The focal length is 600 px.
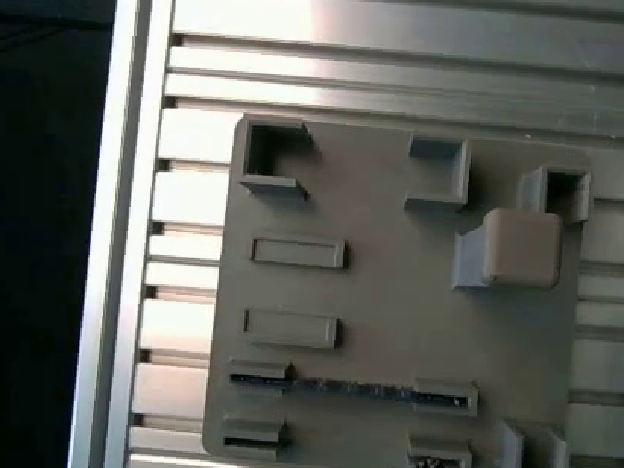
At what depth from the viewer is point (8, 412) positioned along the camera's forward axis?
121.8 centimetres

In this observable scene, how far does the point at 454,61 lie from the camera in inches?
14.76

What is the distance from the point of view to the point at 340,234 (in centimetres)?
36.6

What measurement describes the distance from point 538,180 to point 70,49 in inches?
45.41

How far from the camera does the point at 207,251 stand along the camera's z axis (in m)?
0.382

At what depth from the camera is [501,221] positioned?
0.730 ft

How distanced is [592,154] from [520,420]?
17.0 cm

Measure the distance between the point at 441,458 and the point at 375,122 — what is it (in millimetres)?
204

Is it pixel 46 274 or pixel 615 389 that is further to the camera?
pixel 46 274

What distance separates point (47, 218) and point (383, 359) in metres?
1.043

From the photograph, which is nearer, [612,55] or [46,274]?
[612,55]

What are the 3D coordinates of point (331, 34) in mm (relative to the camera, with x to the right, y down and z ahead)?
(13, -125, 384)

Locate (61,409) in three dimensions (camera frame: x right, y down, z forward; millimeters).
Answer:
(-489, 344, 1206)

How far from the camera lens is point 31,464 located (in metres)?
1.207

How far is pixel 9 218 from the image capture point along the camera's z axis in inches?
48.83

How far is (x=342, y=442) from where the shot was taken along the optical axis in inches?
14.07

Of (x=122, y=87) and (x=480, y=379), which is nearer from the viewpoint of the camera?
(x=480, y=379)
